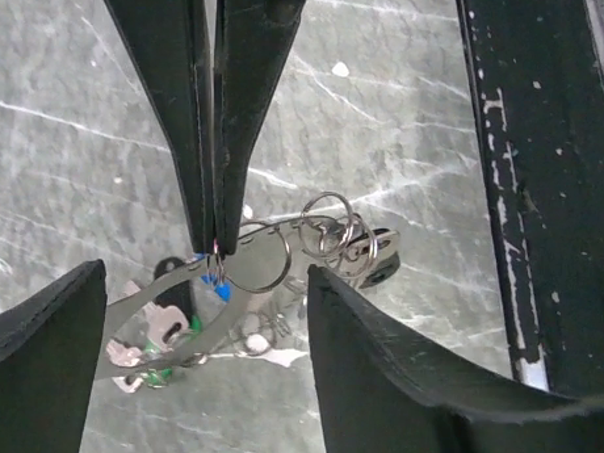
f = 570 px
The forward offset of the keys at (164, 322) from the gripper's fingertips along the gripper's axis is 7.4 cm.
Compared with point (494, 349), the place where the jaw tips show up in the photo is higher.
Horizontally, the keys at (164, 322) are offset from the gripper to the left.
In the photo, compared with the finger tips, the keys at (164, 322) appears lower.
